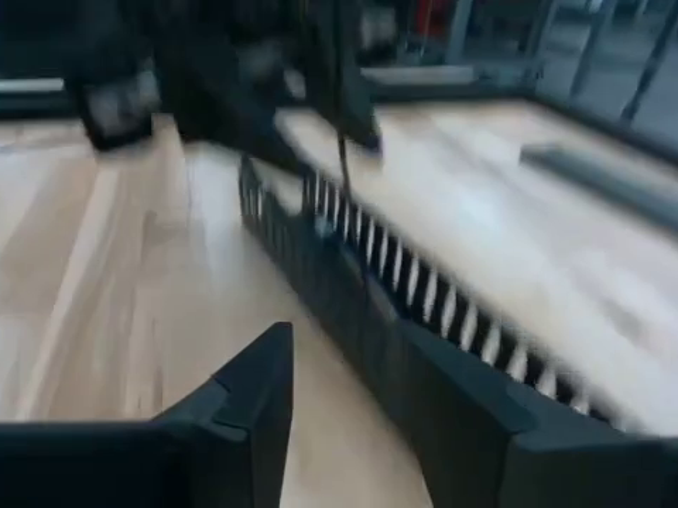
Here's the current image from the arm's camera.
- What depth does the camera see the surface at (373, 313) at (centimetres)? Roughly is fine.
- It's 21 cm away.
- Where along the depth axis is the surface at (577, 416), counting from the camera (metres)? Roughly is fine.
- Roughly 0.06 m from the viewpoint.
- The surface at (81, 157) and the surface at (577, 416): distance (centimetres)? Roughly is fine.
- approx 46 cm
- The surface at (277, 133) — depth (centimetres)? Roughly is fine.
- 20 cm, roughly.
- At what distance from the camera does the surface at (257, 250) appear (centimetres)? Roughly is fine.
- It's roughly 30 cm from the lens.
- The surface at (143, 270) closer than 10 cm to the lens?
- no
